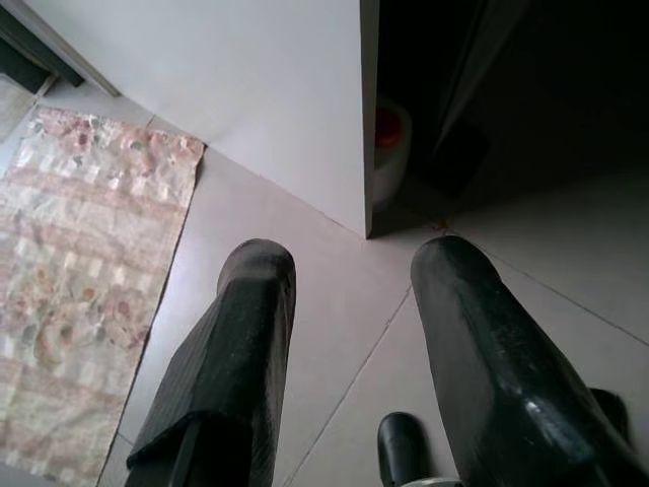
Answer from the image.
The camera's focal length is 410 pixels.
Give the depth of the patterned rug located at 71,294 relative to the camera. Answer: 72.8 cm
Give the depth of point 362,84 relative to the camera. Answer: 23.4 cm
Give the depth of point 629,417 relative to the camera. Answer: 59.0 cm
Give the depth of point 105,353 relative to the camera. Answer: 70.2 cm
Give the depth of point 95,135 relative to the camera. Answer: 79.3 cm
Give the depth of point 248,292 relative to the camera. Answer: 7.1 cm
